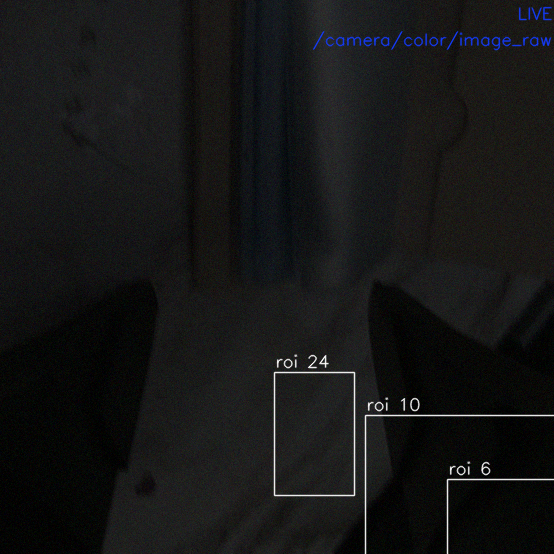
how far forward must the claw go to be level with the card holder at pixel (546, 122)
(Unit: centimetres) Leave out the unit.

5.7

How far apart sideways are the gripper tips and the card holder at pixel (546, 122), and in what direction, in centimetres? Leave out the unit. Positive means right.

+9.1

